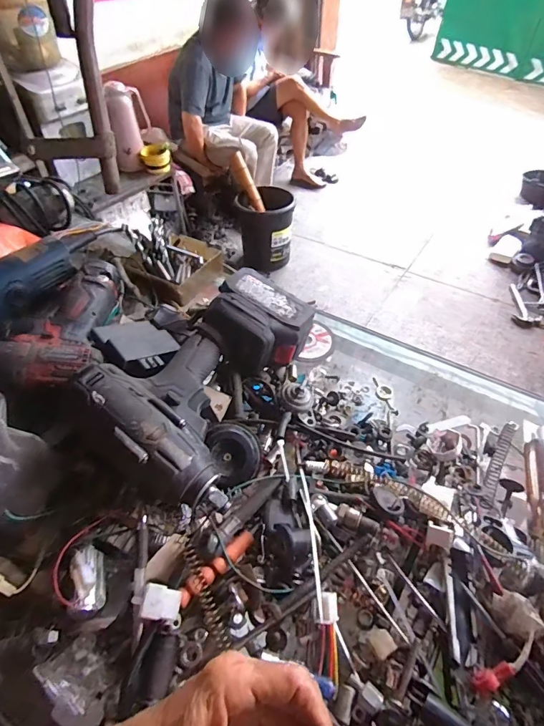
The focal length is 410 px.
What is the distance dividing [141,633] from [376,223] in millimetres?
2589

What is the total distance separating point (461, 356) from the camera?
6.220ft

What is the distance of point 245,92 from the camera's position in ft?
7.777

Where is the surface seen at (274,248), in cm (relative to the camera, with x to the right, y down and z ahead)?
(1.3, -59.2, 213.6)

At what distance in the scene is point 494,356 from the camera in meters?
1.897

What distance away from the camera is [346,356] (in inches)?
20.91

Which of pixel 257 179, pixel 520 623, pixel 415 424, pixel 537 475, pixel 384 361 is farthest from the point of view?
pixel 257 179

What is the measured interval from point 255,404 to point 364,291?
1882 millimetres

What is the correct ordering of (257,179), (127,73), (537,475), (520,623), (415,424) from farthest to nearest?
(257,179)
(127,73)
(415,424)
(537,475)
(520,623)

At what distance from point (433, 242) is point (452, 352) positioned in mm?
884

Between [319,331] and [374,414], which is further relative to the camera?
[319,331]

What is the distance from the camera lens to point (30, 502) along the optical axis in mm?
369

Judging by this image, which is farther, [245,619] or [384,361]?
[384,361]

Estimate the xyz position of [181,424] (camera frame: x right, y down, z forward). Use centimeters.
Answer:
(-8.0, 5.5, 36.8)

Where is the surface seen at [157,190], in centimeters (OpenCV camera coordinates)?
(-53.5, -80.7, 194.5)

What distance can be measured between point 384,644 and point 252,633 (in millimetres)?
103

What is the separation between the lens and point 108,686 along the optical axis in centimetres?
31.3

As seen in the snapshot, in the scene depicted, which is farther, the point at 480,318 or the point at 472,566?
the point at 480,318

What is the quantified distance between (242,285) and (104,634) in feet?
1.159

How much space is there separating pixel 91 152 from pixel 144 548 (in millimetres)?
536

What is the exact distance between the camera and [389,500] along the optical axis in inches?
15.13

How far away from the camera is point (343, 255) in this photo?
238.5cm

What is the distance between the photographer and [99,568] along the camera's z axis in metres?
0.345
